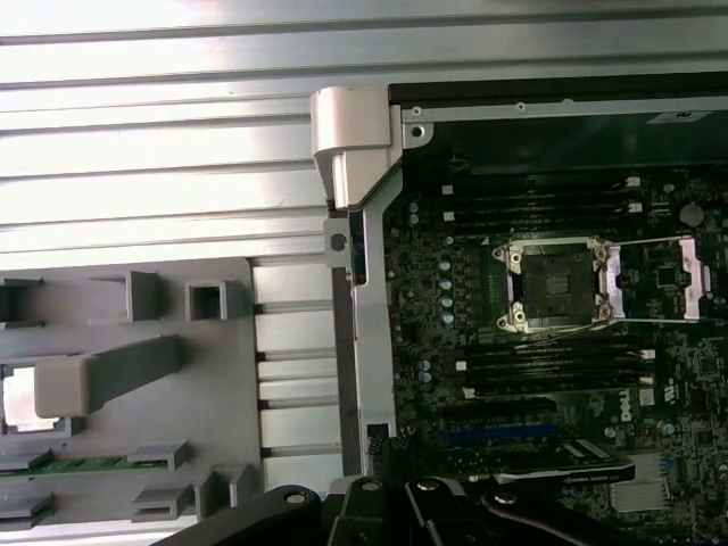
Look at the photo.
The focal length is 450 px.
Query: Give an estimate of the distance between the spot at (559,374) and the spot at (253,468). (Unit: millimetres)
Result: Somewhere around 258 mm.
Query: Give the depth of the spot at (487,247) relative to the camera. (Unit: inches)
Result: That's 14.2 in.
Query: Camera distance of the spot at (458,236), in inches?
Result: Maybe 14.2 in.
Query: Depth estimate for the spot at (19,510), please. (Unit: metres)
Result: Somewhere near 0.340 m.
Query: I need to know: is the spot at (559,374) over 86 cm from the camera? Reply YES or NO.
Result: NO.
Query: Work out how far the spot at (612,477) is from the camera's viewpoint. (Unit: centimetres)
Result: Roughly 29.0 cm.
